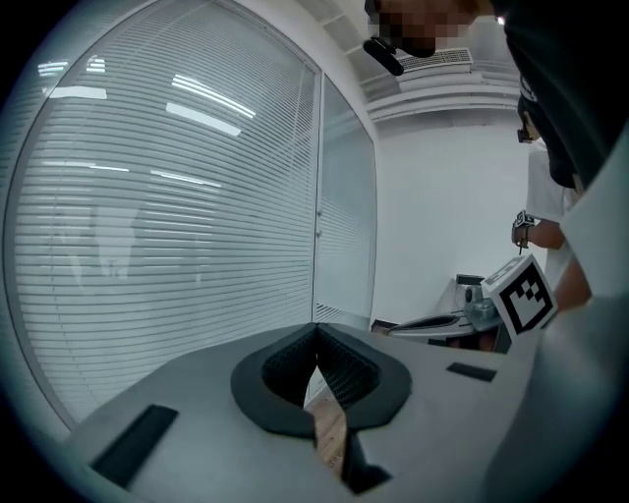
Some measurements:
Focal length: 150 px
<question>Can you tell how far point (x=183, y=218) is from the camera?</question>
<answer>30.9 cm.</answer>
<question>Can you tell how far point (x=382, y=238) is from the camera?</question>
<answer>170.8 cm.</answer>
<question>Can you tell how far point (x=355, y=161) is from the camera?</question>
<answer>111.8 cm.</answer>
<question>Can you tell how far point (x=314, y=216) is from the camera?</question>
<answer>72.4 cm.</answer>
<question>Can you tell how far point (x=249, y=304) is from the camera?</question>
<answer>47.4 cm.</answer>
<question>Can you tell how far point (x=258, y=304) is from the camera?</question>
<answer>50.5 cm.</answer>
